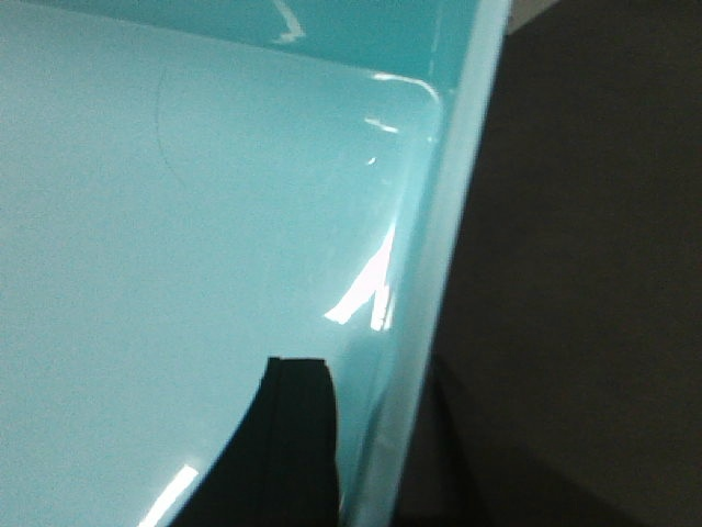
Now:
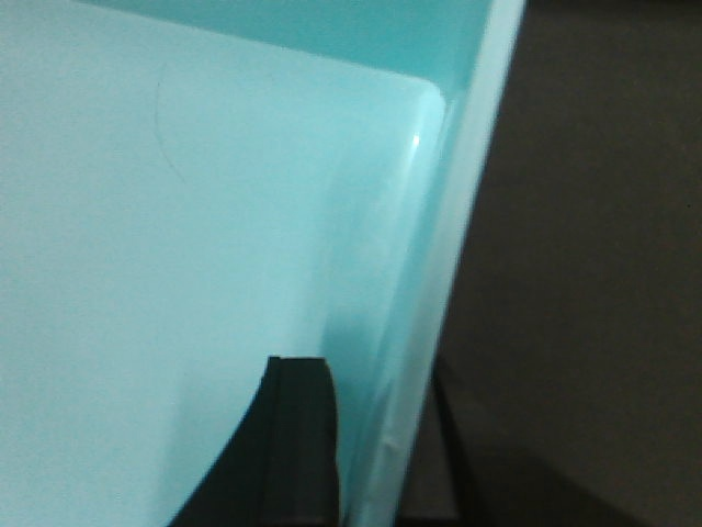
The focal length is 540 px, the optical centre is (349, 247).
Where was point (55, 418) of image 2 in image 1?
[100, 479]
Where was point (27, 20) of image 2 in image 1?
[94, 94]
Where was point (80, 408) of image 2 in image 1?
[125, 469]
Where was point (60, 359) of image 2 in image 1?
[109, 419]
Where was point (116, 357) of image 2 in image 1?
[163, 418]
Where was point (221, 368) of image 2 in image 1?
hidden
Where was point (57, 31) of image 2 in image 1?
[122, 105]
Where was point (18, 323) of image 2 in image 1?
[69, 382]
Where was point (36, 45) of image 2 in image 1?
[101, 118]
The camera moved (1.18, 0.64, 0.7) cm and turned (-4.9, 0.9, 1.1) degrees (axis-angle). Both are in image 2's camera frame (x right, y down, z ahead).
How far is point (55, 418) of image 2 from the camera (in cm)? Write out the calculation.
Match in image 1: (100, 479)
Lens distortion: small
With the camera's turn undone = (100, 479) rotated by (4.9, -0.9, -1.1) degrees = (102, 432)
Disparity in x = 102 − 55 = 47 px
Pixels from centre = 102 − 349 = -247 px
Depth = (focal length × move right − pixels from centre × move ahead) ÷ disparity = (540 × 1.18 − (-247) × 0.7) ÷ 47 = (637.2 − (-172.9)) ÷ 47 = 810.1 ÷ 47 = 17.2 cm
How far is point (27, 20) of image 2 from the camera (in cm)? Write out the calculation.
Match in image 1: (94, 94)
Lens distortion: small
With the camera's turn undone = (94, 94) rotated by (4.9, -0.9, -1.1) degrees = (73, 47)
Disparity in x = 73 − 27 = 46 px
Pixels from centre = 73 − 349 = -276 px
Depth = (focal length × move right − pixels from centre × move ahead) ÷ disparity = (540 × 1.18 − (-276) × 0.7) ÷ 46 = (637.2 − (-193.2)) ÷ 46 = 830.4 ÷ 46 = 18.1 cm
